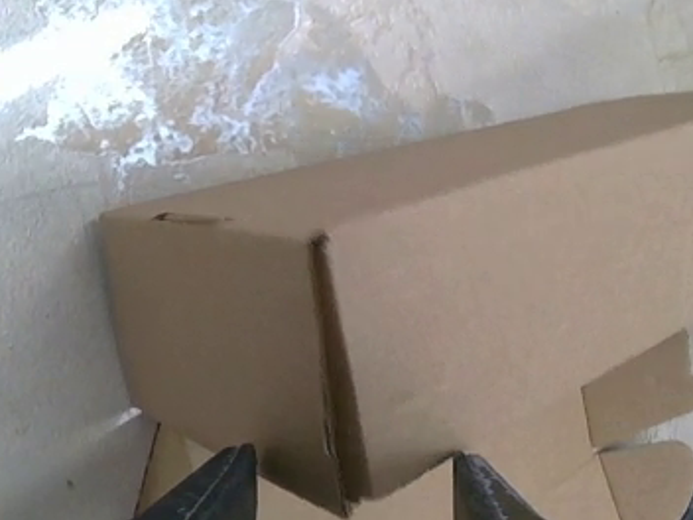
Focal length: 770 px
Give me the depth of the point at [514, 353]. 15.3 centimeters
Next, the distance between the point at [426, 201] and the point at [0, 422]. 11.5 centimeters
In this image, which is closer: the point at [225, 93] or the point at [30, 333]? The point at [30, 333]
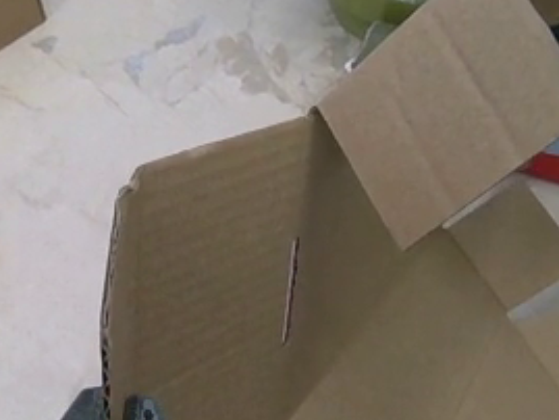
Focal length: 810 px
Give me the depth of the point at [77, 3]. 58.4 centimeters
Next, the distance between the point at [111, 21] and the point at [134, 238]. 45.8 centimeters
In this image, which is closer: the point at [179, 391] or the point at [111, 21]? The point at [179, 391]
